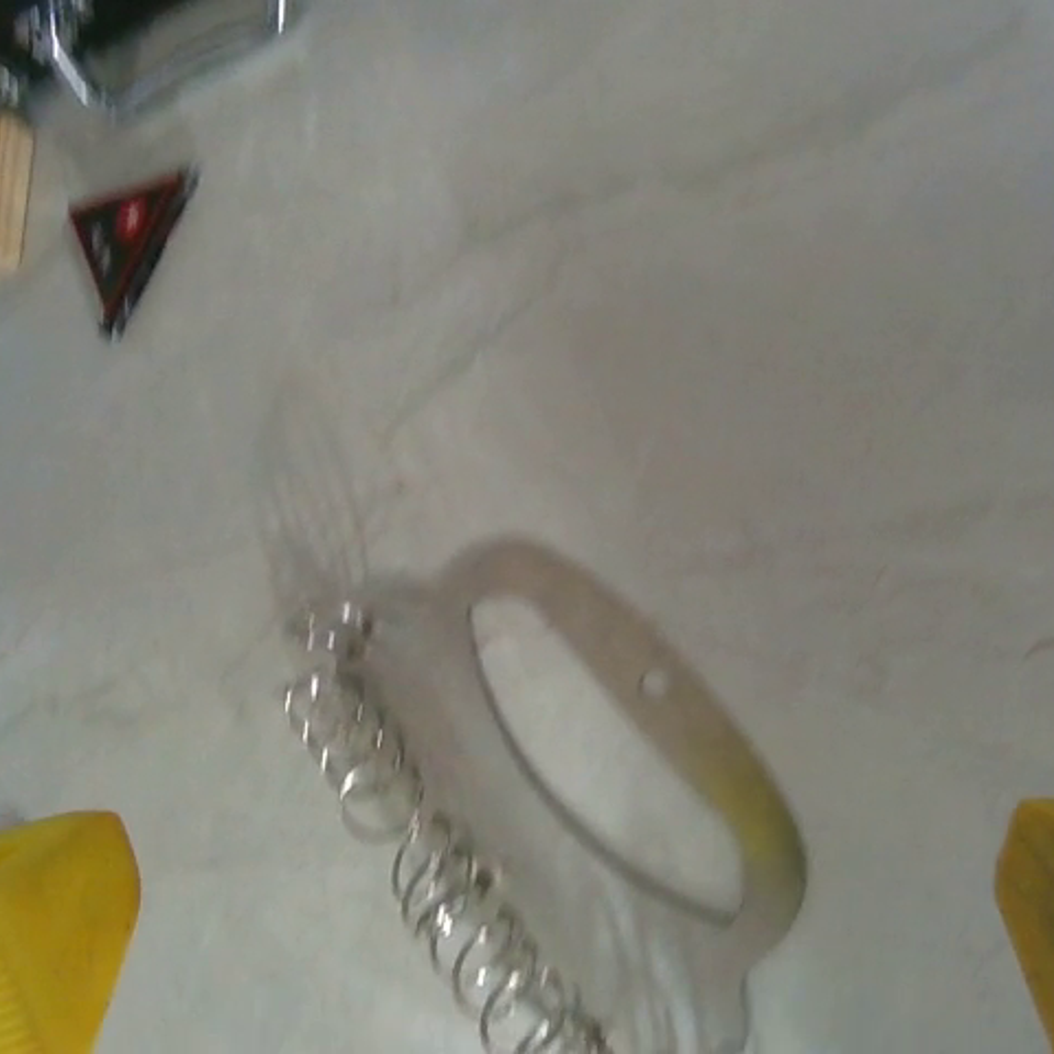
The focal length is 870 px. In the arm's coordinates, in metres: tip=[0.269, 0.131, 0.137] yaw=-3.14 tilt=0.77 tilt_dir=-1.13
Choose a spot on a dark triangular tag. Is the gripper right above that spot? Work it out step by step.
Dark triangular tag: pixel (124, 229)
Where the gripper would land: (763, 780)
Gap right in the picture ~ -0.223 m
Gap up in the picture ~ 0.197 m
Picture right, in the arm's axes = (cos(yaw), sin(yaw)) = (cos(-3.14), sin(-3.14)) = (-1.000, -0.002)
Picture up, in the arm's axes = (-sin(yaw), cos(yaw)) = (0.002, -1.000)
Move = gap right * picture right + gap up * picture up = -0.223 * (-1.000, -0.002) + 0.197 * (0.002, -1.000) = (0.223, -0.197) m
Goal = tip + move = (0.269, 0.131) + (0.223, -0.197) = (0.492, -0.066) m
Distance to move = sqrt(0.223**2 + (-0.197)**2) = 0.298 m
Lined up (within 0.02 m)? 0.298 >= 0.02, so no
